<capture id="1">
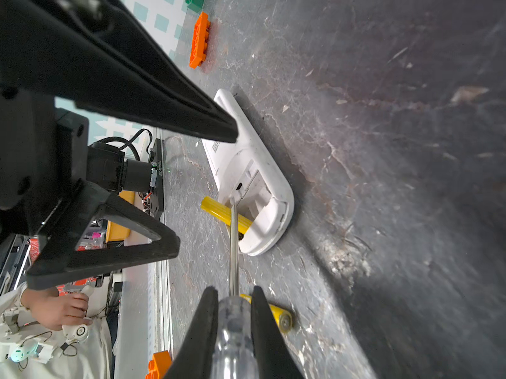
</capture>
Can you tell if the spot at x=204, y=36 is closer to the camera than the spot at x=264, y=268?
No
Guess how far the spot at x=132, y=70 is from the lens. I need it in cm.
6.5
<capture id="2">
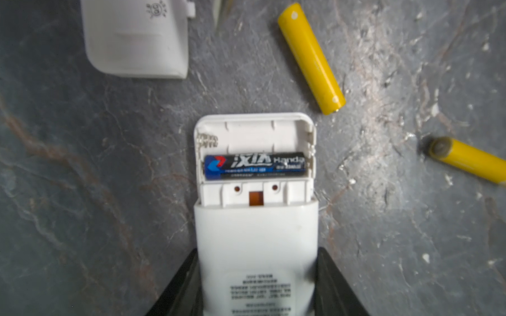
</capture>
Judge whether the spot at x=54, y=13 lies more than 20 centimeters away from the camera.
No
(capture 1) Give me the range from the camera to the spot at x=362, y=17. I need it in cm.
10.8
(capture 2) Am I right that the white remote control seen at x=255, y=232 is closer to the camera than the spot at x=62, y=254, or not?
Yes
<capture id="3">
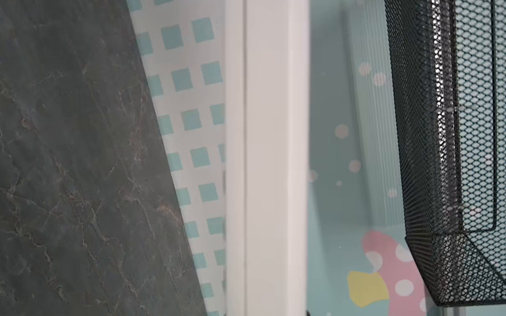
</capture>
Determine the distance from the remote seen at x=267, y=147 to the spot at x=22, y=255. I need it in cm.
24.5
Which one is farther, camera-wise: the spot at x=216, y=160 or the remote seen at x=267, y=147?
spot at x=216, y=160
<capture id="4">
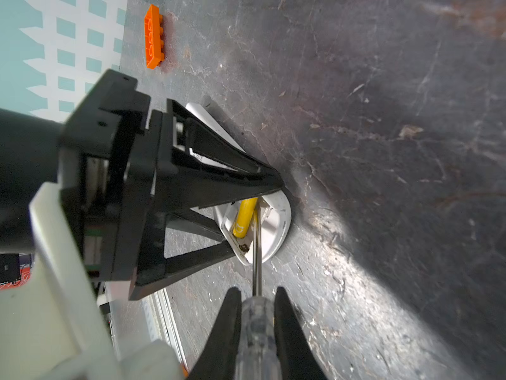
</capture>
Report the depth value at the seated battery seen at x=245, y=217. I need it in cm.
14.5
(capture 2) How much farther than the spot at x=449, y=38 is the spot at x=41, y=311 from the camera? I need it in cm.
3.3
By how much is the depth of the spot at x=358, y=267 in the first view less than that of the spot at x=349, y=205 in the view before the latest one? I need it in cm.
37.4
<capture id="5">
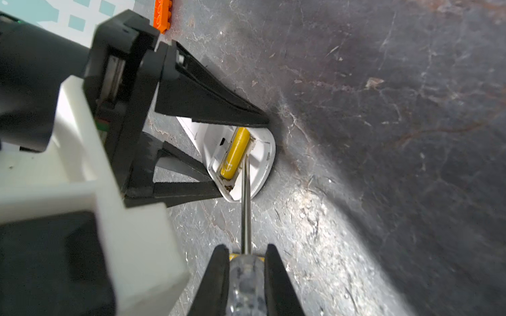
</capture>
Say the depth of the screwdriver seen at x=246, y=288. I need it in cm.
7.4
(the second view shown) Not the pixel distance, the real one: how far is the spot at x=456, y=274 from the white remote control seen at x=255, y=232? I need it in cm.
11.3
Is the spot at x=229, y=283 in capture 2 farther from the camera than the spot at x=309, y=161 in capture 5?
No
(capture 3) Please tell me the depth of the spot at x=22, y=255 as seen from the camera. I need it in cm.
21.4
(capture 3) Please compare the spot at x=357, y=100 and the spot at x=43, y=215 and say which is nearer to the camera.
spot at x=43, y=215
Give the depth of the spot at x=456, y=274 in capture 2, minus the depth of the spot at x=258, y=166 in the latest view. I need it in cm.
-6.2
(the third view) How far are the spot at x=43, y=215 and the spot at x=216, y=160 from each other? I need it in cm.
27.4
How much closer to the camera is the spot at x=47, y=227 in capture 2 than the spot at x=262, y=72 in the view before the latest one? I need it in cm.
4.7
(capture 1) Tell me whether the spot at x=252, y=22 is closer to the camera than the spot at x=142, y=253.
No
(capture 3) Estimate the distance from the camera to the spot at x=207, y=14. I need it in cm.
44.0
